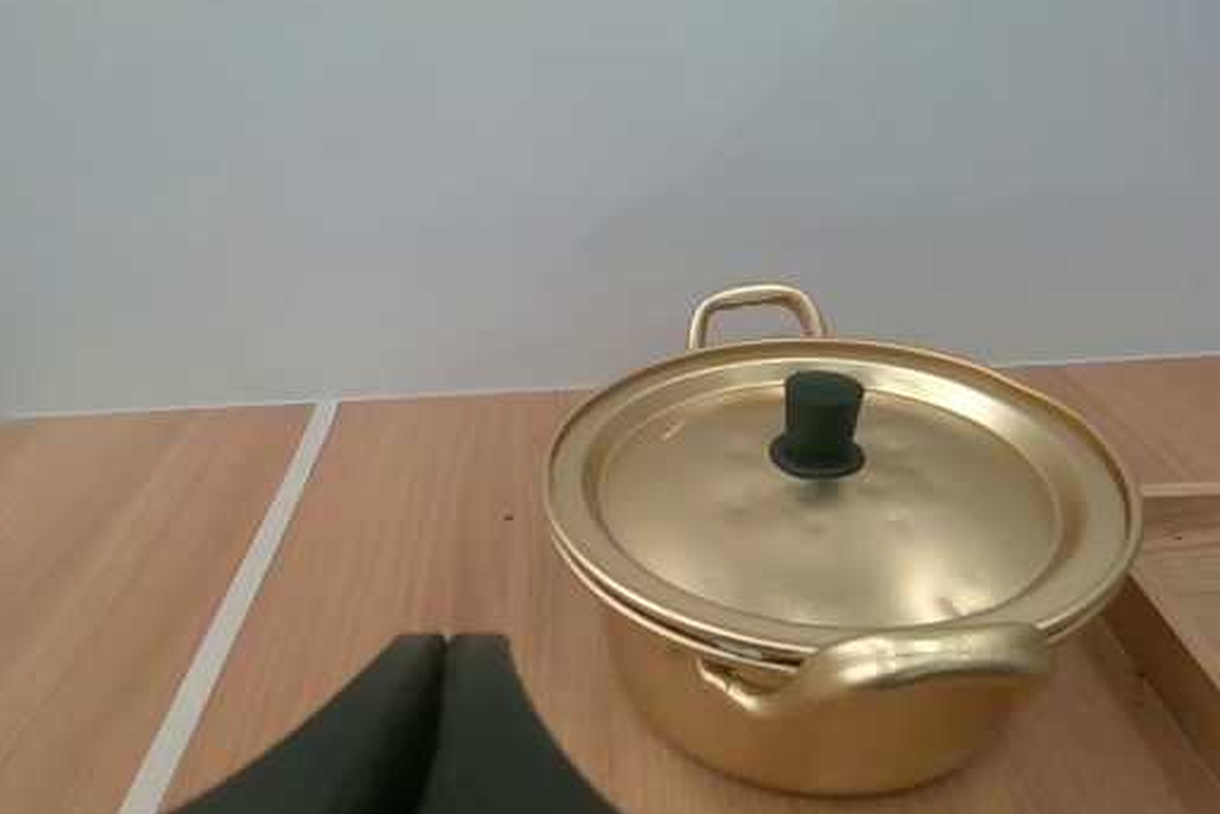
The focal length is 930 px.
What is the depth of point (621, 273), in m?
0.468
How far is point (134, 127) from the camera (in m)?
0.434
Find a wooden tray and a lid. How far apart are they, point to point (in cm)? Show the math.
Wooden tray: pixel (1204, 617), depth ≈ 30.4 cm
Lid: pixel (800, 492), depth ≈ 26.5 cm
Offset in the image plane ≈ 15.1 cm
Depth offset = 30.4 − 26.5 = 3.9 cm
Straight-line distance = √(offset in the image plane² + depth offset²) = √(15.1² + 3.9²) = 15.6 cm
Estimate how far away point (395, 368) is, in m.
0.499
